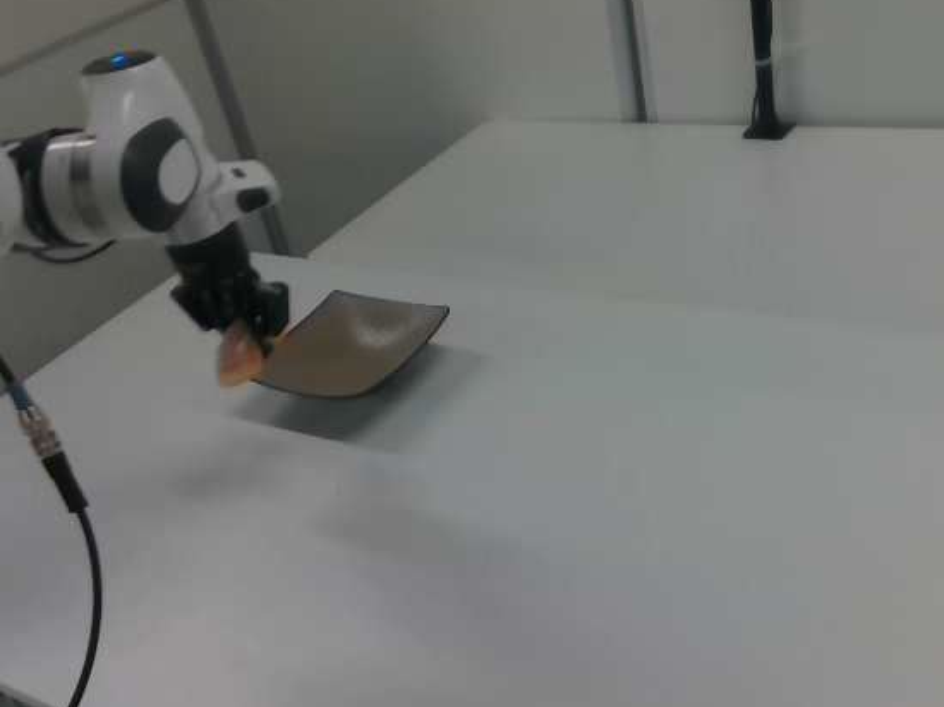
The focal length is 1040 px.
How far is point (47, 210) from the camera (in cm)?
88.9
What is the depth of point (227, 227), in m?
1.059
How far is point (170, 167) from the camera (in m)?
0.908
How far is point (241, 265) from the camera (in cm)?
107.4
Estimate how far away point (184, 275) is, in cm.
106.1
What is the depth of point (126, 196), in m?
0.879
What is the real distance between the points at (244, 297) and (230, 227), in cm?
8.0
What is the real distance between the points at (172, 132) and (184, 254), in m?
0.152
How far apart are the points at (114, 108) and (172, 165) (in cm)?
6.8
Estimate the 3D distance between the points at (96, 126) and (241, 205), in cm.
16.8
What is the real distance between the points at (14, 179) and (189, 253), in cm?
34.1
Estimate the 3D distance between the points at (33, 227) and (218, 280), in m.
0.199
